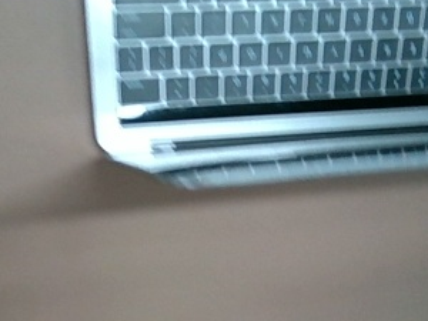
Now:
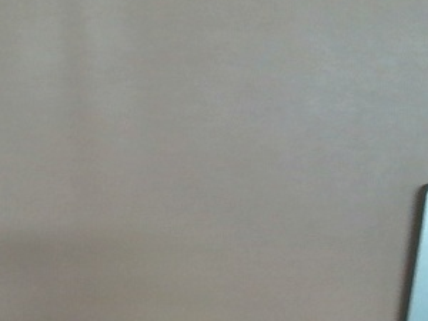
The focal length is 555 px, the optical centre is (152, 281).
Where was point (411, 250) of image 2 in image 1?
out of view
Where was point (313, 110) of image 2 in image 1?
out of view
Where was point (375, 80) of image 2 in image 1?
out of view
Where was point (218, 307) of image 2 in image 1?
out of view
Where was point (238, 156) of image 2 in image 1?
out of view
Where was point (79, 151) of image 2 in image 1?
out of view
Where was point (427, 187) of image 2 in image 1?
out of view
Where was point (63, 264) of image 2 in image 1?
out of view
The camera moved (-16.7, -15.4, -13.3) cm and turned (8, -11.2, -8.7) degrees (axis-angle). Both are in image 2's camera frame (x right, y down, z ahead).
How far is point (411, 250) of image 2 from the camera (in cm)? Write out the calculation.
Match in image 1: out of view, so can't triangulate
Depth by eye ≈ 45.6 cm
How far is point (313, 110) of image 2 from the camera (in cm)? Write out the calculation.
Match in image 1: out of view, so can't triangulate
Depth by eye ≈ 43.2 cm
